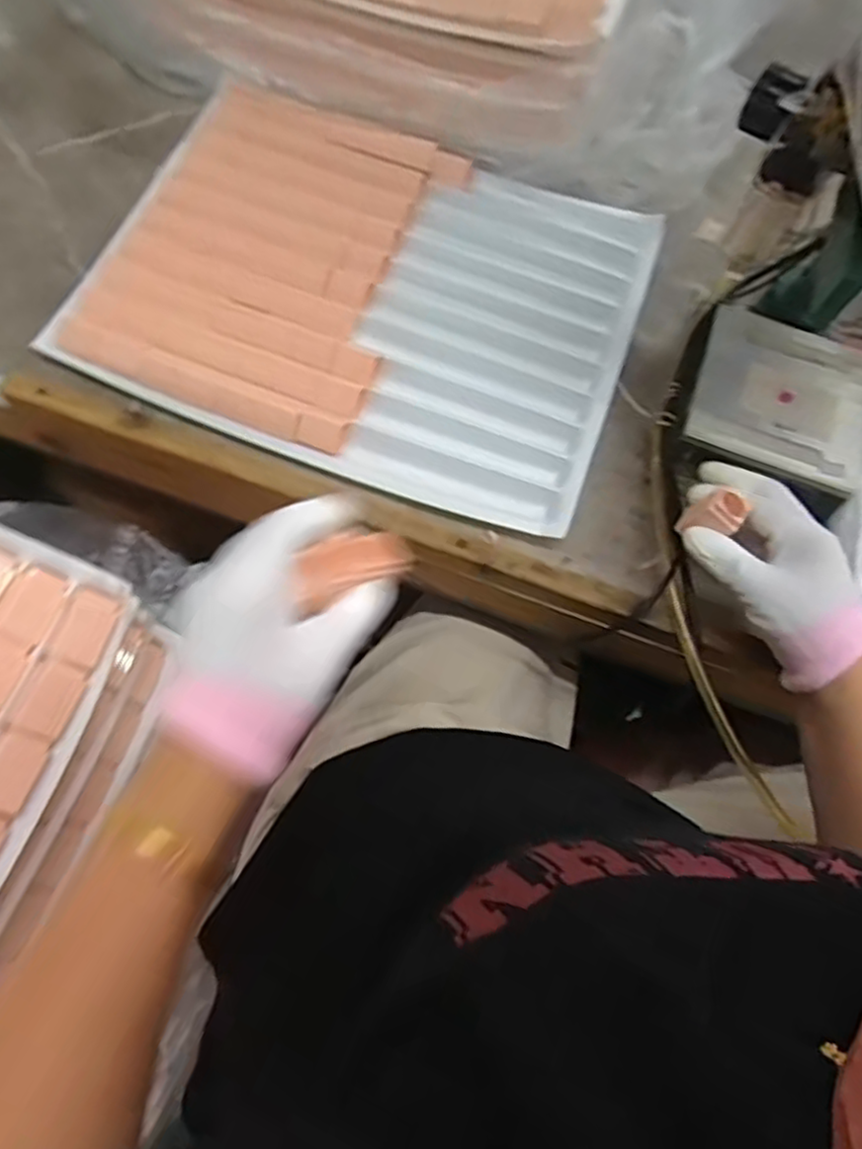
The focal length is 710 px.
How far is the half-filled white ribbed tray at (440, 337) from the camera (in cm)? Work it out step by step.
Opposite edges: (121, 223), (618, 385)
True size ≈ 38.3 cm
Size in pixels = √((618 − 121)² + (385 − 223)²) = 523 px
Depth = focal length × true size / size in pixels = 710 × 38.3 / 523 = 52.0 cm
